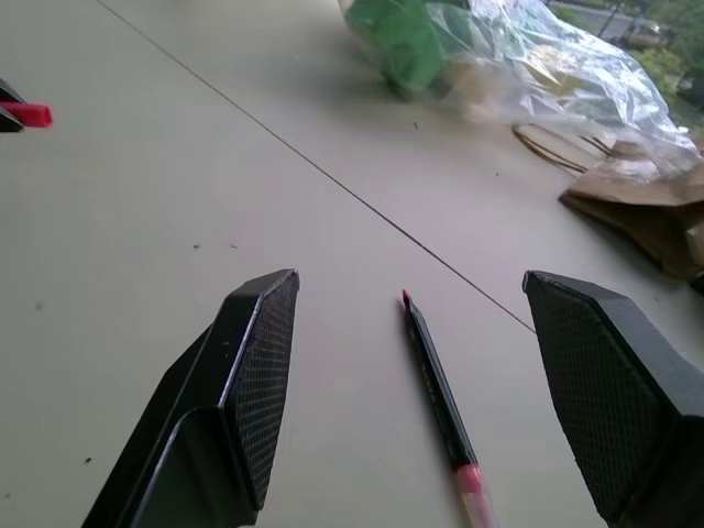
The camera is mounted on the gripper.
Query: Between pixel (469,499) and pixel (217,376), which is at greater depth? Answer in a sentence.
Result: Pixel (469,499) is farther.
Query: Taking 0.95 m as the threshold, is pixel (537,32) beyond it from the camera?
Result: no
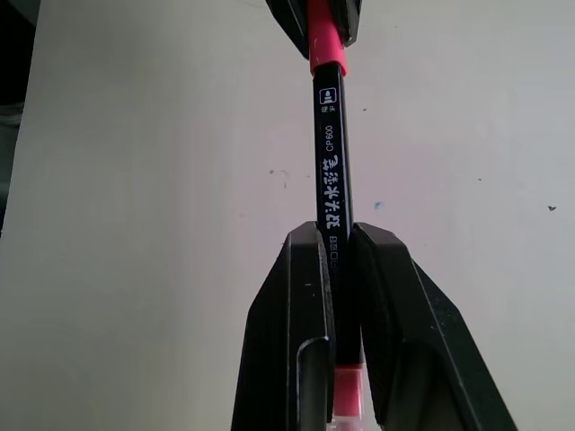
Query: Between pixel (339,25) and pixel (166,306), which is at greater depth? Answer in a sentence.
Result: Pixel (166,306) is farther.
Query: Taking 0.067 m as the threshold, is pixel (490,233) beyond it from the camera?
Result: yes
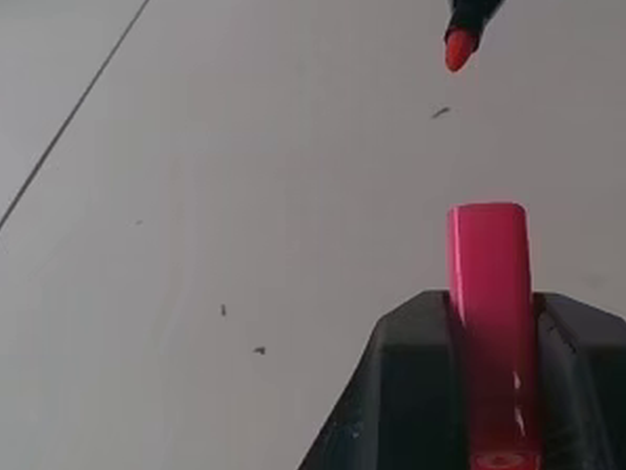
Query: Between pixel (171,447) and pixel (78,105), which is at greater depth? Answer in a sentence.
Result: Pixel (78,105) is farther.
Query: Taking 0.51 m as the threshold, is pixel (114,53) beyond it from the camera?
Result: no
